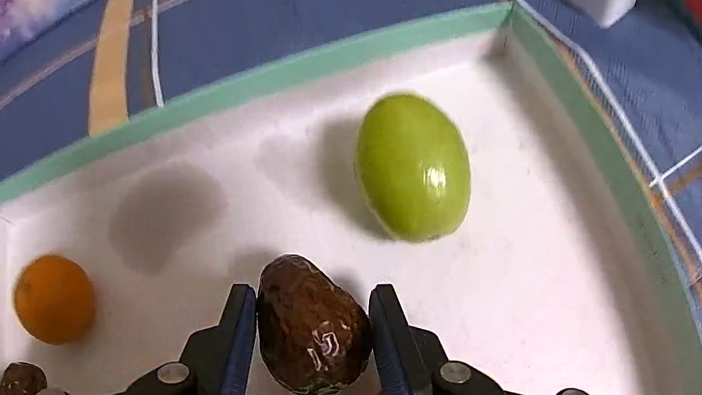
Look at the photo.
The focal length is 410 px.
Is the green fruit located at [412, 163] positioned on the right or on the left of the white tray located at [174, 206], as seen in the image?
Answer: right
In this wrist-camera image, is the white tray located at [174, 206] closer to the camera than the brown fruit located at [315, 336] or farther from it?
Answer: farther
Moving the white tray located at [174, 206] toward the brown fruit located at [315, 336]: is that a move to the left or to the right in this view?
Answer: right
